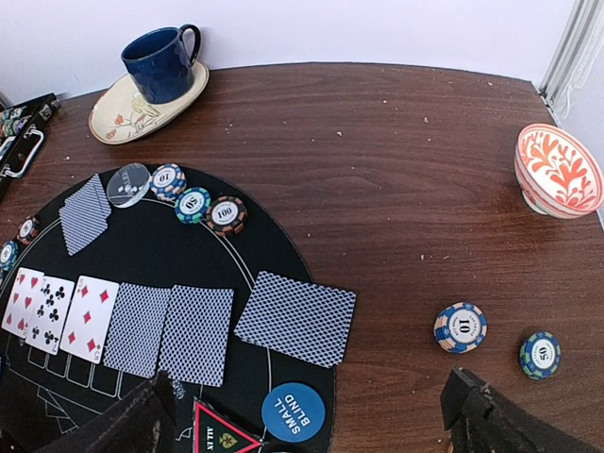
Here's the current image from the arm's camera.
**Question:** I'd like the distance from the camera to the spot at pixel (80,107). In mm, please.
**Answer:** The depth is 468 mm.

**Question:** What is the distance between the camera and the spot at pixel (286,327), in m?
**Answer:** I'd estimate 0.252 m.

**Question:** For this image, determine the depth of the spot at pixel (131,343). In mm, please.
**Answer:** Maybe 251 mm.

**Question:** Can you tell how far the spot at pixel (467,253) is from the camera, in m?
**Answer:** Its depth is about 0.274 m.

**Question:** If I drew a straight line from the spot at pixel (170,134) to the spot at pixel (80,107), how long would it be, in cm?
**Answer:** Estimated: 27.3 cm.

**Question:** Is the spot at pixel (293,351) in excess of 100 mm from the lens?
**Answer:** Yep

